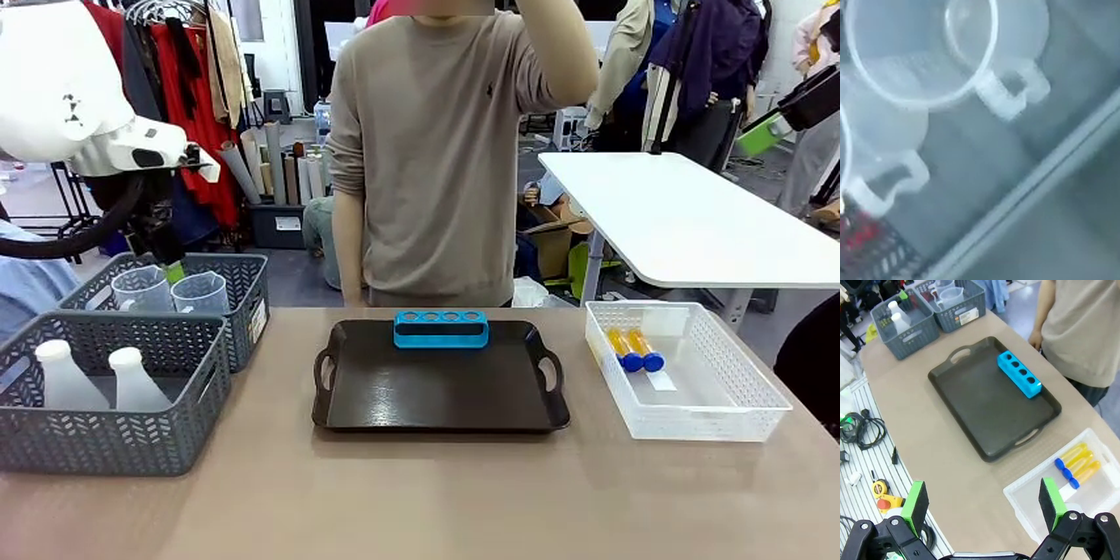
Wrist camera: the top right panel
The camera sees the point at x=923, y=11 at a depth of 37.7 centimeters.
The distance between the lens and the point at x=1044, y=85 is 36.6 centimeters.
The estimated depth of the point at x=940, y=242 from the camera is 43.5 centimeters.
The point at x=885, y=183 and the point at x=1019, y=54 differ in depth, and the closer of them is the point at x=1019, y=54.
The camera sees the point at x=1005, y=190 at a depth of 40.2 centimeters.
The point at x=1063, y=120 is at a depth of 37.5 centimeters.
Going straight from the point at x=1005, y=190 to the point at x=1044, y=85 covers 8.9 centimeters.
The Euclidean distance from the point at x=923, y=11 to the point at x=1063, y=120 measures 13.0 centimeters.
